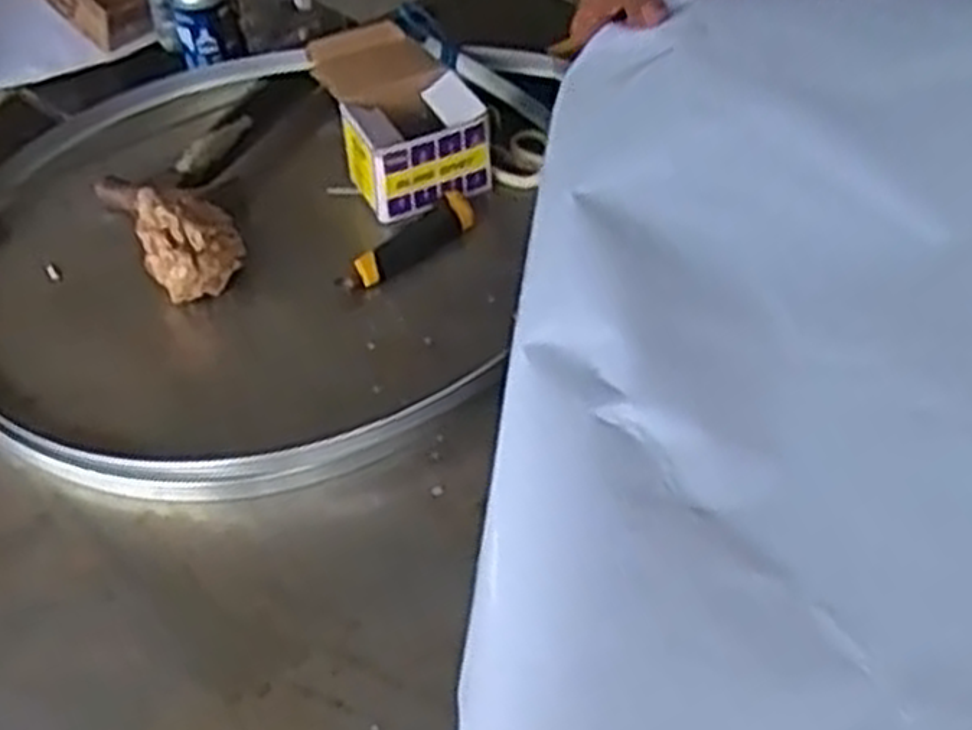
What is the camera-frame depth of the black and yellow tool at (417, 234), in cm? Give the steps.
Edges: (347, 286), (471, 203)
Actual span across the line of sight: about 12.8 cm
Apparent span = sqrt((471 - 347)^2 + (286 - 203)^2) = 149 px
Focal length: about 1110 px
Depth = focal length * actual span / apparent span = 1110 * 12.8 / 149 = 95.4 cm
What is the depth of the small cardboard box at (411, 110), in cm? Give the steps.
Edges: (357, 28), (423, 213)
Actual span across the line of sight: about 17.9 cm
Apparent span = sqrt((423 - 357)^2 + (213 - 28)^2) = 196 px
Depth = focal length * actual span / apparent span = 1110 * 17.9 / 196 = 101.4 cm
